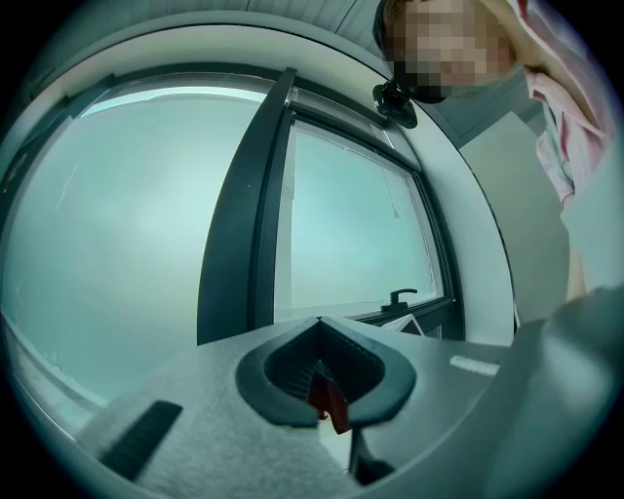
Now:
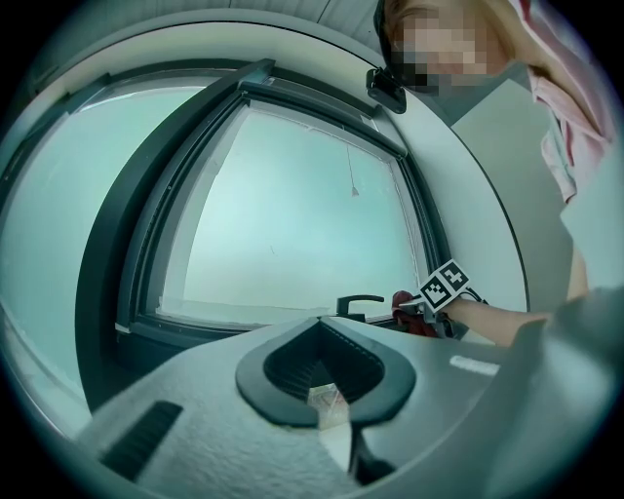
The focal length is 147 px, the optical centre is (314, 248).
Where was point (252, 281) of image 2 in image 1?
[339, 286]
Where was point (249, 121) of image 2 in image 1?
[298, 141]
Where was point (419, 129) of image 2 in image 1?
[430, 147]
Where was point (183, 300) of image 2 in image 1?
[291, 309]
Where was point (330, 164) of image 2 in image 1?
[368, 186]
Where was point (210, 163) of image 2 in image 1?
[282, 187]
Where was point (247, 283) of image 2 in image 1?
[336, 288]
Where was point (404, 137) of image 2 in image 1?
[416, 153]
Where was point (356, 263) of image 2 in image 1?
[395, 267]
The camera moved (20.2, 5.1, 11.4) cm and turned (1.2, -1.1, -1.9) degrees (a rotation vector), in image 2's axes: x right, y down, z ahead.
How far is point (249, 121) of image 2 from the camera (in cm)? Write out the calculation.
In image 1: (298, 141)
Lens distortion: too large to triangulate
Estimated depth ≈ 41.8 cm
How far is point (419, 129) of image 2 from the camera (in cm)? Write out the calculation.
In image 1: (430, 147)
Lens distortion: too large to triangulate
Estimated depth ≈ 58.9 cm
